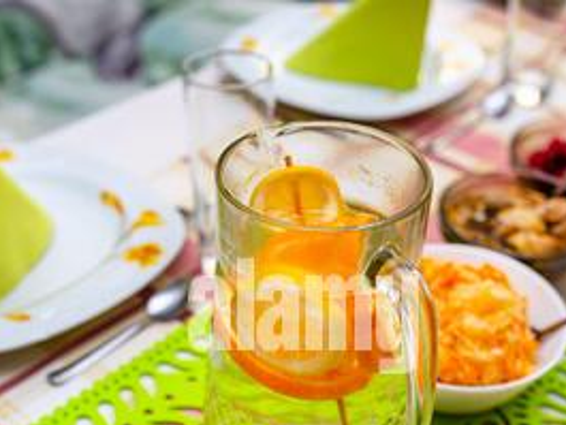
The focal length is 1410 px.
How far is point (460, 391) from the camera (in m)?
0.76
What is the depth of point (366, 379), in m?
0.68
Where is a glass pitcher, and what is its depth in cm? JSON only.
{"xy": [329, 332], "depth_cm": 65.4}
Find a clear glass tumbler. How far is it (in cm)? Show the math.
Pixel: (221, 122)
Opposite edges: (206, 272), (236, 50)
Size in the image = √((236 - 206)² + (272 - 50)²) = 224 px
Actual size ≈ 14.3 cm
Depth = focal length · actual size / size in the image = 1410 · 14.3 / 224 = 90.0 cm
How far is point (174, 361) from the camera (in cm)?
82.7
